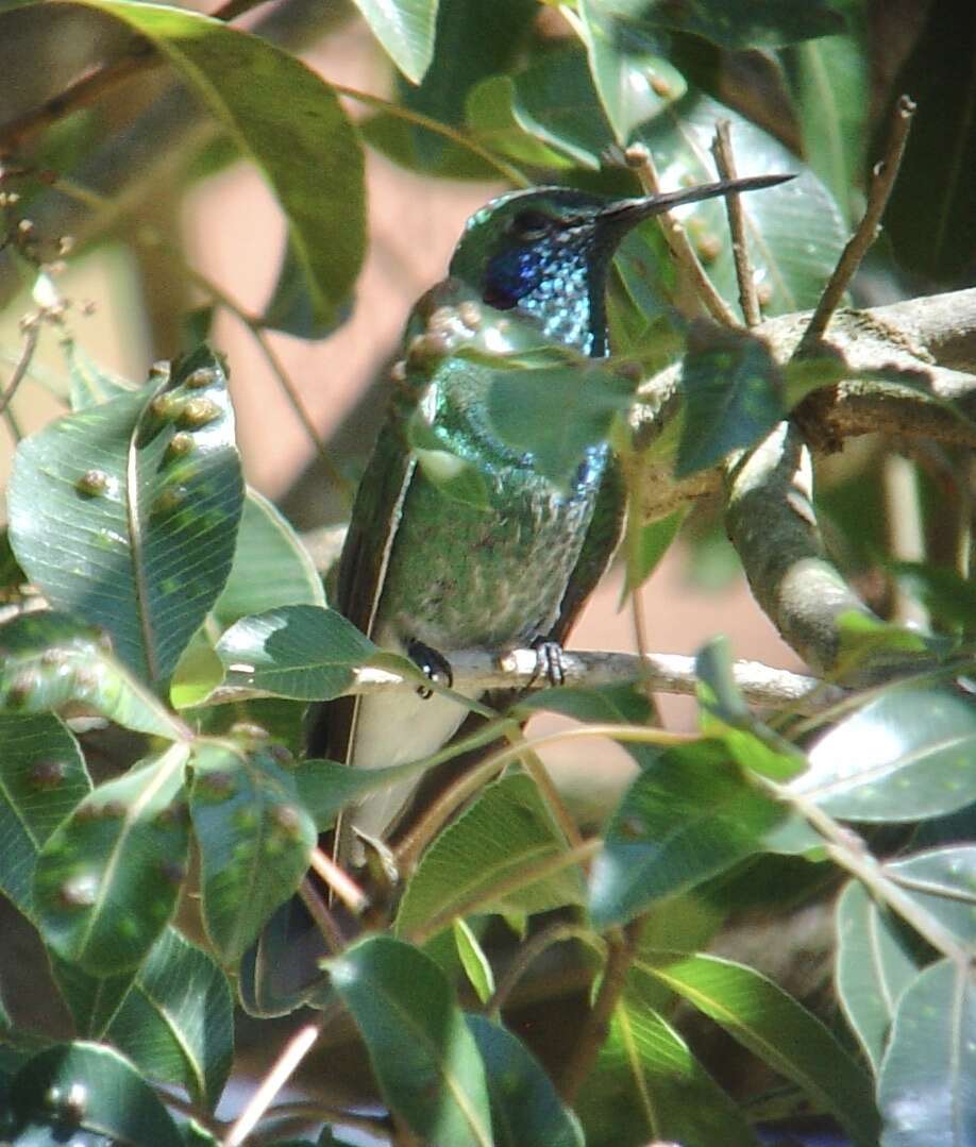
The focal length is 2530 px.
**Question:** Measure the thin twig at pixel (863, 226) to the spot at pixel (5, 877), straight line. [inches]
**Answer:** I'd say 4.5 inches.

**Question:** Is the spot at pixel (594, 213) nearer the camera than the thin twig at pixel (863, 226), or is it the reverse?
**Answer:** The thin twig at pixel (863, 226) is closer.

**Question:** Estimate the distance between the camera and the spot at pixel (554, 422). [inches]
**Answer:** Roughly 8.3 inches.

